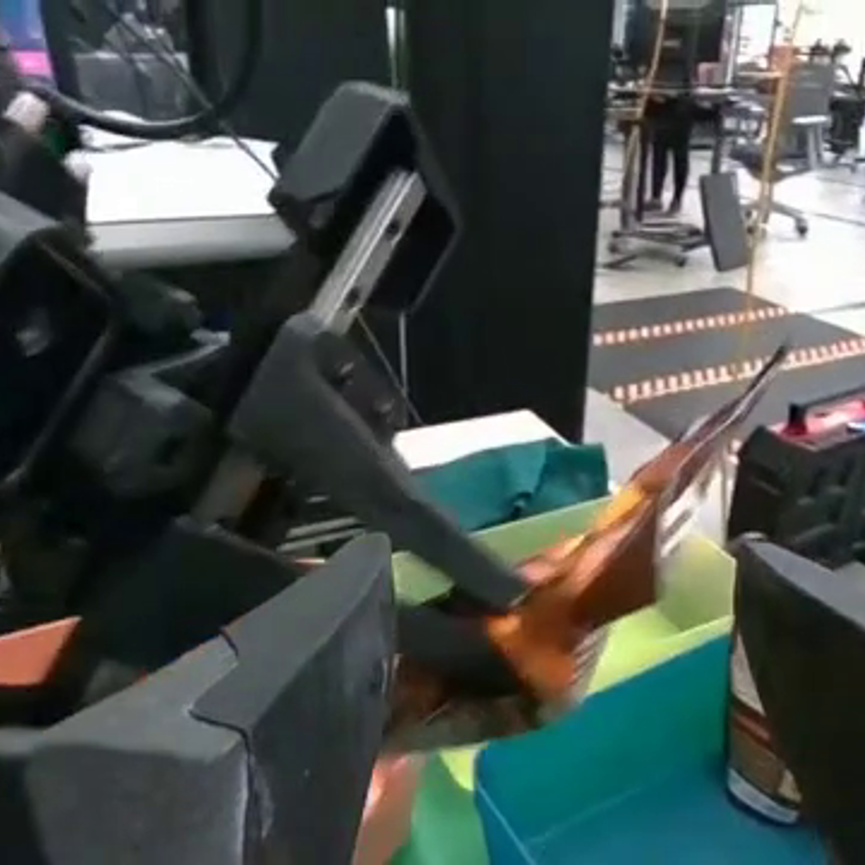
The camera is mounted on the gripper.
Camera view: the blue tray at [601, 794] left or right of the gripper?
Relative to my fingers, the blue tray at [601, 794] is on my right.
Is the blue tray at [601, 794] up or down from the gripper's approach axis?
To aim directly at the blue tray at [601, 794], the end effector must shift, in its own frame, down.
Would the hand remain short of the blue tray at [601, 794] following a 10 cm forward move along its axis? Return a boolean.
True
